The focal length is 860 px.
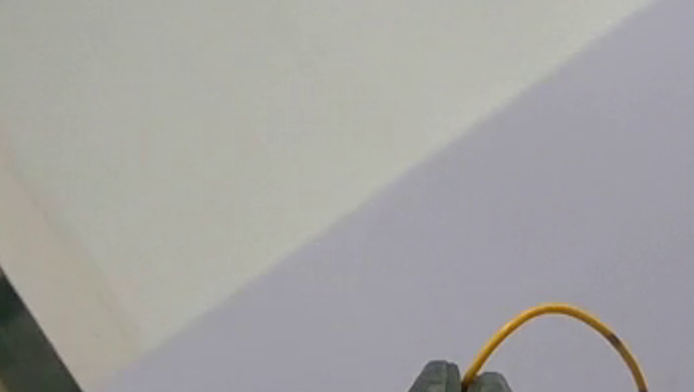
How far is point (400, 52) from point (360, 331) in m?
0.31

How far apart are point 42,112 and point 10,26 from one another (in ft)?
0.33

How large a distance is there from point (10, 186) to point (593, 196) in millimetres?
555

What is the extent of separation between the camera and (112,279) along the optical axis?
2.769 ft

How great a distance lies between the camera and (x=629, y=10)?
882 mm

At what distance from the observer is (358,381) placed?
71.8 cm

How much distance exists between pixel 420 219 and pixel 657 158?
0.22 m

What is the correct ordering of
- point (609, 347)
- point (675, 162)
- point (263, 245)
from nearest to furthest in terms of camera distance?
point (609, 347) → point (675, 162) → point (263, 245)

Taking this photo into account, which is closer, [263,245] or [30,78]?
[263,245]

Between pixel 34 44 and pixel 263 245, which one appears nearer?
pixel 263 245

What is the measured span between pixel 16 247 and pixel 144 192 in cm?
12.8

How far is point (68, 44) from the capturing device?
925mm

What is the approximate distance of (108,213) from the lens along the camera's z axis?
865mm

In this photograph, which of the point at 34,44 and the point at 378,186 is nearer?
the point at 378,186

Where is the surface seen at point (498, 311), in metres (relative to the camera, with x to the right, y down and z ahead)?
(0.130, 0.099, 0.724)

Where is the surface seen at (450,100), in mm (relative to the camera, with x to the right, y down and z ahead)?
(106, -95, 869)

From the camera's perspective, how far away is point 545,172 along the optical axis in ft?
2.49

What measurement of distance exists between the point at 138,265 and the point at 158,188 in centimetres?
7.8

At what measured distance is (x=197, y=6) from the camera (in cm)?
92.5

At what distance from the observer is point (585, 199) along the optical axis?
0.75 metres

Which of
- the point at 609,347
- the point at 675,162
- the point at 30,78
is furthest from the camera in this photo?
the point at 30,78

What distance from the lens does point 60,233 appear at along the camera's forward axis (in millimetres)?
863

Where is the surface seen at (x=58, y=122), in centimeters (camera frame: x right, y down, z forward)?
(-27.7, -6.9, 90.0)
